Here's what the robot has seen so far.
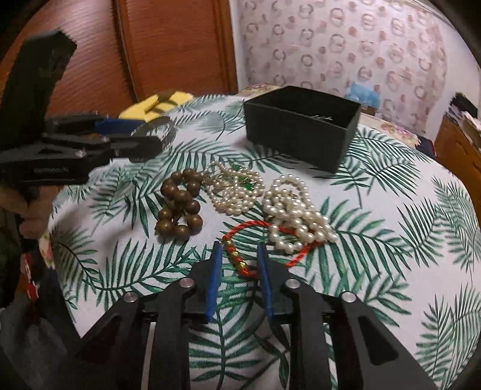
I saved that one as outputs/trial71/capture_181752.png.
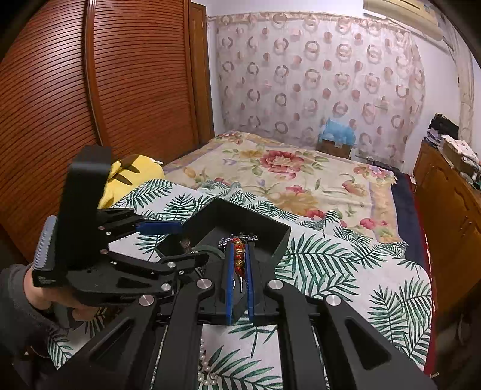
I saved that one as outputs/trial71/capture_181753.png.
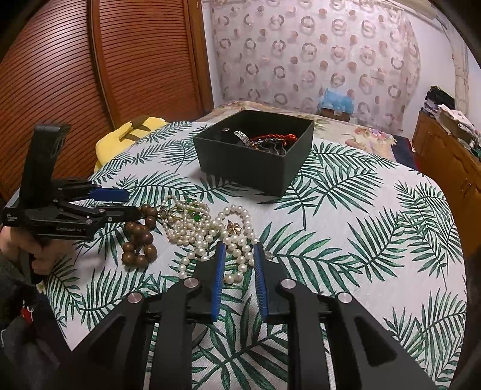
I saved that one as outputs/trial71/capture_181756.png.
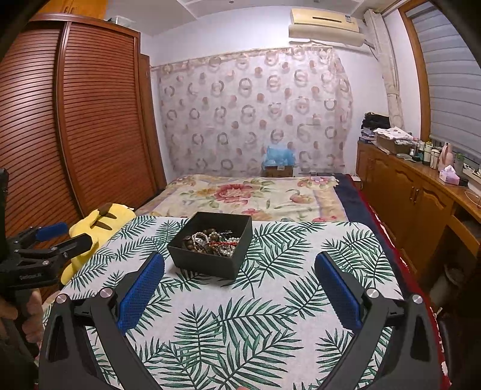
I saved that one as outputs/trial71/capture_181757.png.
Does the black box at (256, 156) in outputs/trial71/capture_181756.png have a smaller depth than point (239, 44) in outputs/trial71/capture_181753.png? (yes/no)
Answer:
Yes
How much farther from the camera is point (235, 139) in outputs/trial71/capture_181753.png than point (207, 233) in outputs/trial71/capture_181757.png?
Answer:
0.908 m
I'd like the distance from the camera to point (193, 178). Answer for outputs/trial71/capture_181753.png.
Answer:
Around 0.919 m
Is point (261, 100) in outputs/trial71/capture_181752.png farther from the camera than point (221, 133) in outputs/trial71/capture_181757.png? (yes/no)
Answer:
No
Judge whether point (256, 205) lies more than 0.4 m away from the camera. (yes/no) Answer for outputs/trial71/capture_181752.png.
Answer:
No
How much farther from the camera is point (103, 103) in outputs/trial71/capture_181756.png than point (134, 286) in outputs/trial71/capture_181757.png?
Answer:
0.567 m
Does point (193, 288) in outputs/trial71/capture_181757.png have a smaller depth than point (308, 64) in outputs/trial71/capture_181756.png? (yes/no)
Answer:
Yes
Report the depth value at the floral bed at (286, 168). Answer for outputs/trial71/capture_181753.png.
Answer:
Around 1.041 m
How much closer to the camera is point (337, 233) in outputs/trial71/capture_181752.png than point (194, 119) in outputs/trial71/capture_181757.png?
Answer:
1.905 m
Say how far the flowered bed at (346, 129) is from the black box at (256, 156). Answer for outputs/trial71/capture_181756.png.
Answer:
Around 1.144 m
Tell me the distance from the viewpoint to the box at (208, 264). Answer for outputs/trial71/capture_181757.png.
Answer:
Around 0.298 m
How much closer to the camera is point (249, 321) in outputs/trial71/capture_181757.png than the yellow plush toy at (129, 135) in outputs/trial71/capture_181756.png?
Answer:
0.396 m
